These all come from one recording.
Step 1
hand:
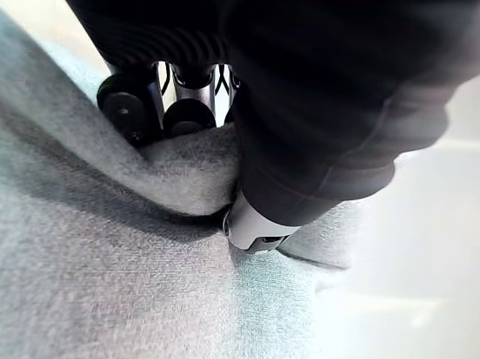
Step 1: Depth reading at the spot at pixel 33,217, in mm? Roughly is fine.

About 108 mm.

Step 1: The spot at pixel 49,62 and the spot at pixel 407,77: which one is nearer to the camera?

the spot at pixel 407,77

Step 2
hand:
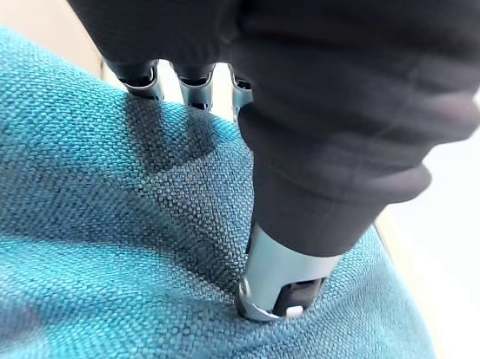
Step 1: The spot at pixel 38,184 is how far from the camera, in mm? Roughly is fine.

It's 112 mm away.

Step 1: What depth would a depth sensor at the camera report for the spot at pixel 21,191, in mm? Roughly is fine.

Roughly 110 mm from the viewpoint.

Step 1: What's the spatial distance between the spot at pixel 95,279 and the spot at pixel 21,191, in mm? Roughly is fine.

Close to 46 mm.

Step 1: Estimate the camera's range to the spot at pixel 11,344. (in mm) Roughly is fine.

About 93 mm.

